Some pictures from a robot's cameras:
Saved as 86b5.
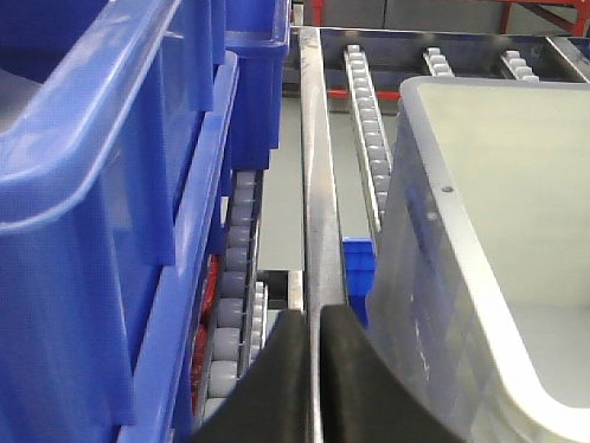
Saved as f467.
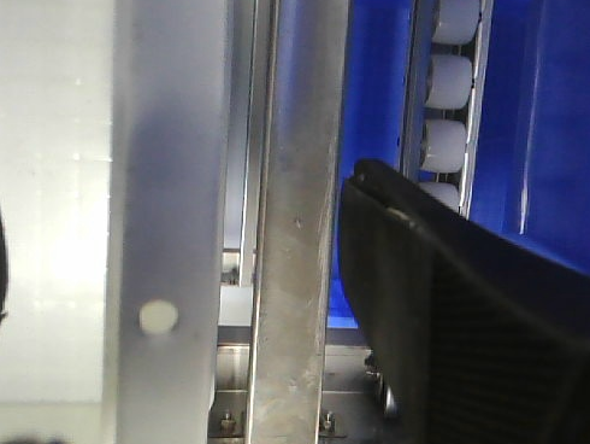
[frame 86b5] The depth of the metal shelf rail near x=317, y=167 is 652 mm.
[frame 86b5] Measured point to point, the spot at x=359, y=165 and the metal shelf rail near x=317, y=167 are 135 mm apart.
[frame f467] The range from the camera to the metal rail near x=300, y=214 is 274 mm.
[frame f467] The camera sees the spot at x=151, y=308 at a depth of 110 mm.
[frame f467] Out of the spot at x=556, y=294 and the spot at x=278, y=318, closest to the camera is the spot at x=556, y=294.
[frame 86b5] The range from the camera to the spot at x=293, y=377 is 92 mm.
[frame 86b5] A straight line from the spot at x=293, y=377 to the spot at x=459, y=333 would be 201 mm long.
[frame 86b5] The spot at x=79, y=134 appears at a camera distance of 148 mm.
